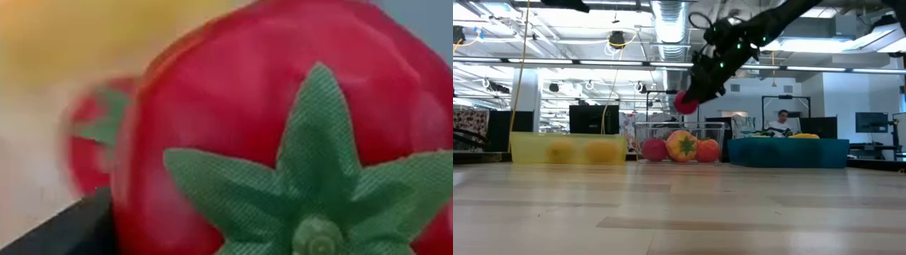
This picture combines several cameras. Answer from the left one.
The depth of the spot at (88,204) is 9.4 cm.
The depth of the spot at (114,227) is 9.2 cm.
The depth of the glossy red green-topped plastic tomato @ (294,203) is 7.7 cm.
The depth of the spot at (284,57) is 8.2 cm.
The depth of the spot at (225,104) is 8.1 cm.
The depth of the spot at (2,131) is 29.2 cm.
